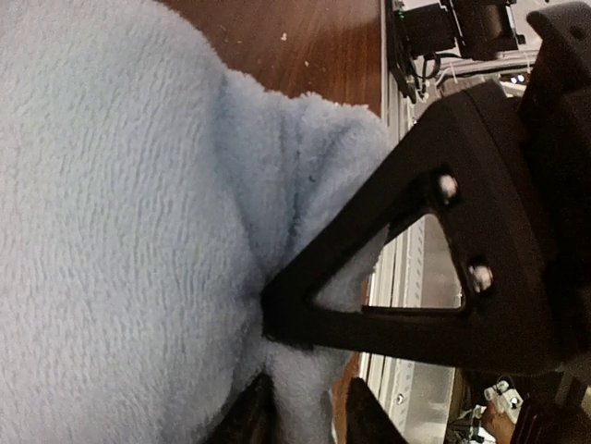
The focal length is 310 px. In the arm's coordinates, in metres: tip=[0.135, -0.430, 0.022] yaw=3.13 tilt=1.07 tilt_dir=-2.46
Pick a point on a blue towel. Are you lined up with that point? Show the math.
Blue towel: pixel (164, 182)
Where the gripper would land if lowered straight down: (306, 392)
Offset right in the image ≈ -0.054 m
Offset up in the image ≈ 0.055 m
Image right, in the arm's axes = (cos(yaw), sin(yaw)) = (cos(3.13), sin(3.13)) = (-1.000, 0.012)
Image up, in the arm's axes = (-sin(yaw), cos(yaw)) = (-0.012, -1.000)
Move = offset right * image right + offset up * image up = -0.054 * (-1.000, 0.012) + 0.055 * (-0.012, -1.000) = (0.053, -0.056) m
Target = tip + move = (0.135, -0.430) + (0.053, -0.056) = (0.188, -0.486) m
Distance to move = sqrt(0.053^2 + (-0.056)^2) = 0.077 m
Lined up (within 0.02 m)? 0.077 >= 0.02, so no
